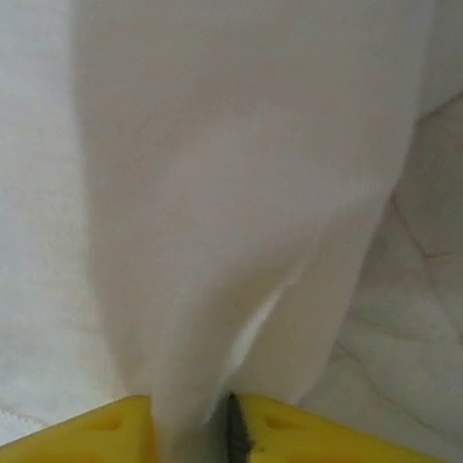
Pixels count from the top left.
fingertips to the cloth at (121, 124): 0.054 m.
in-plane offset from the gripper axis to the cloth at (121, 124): Left 0.012 m, up 0.049 m.
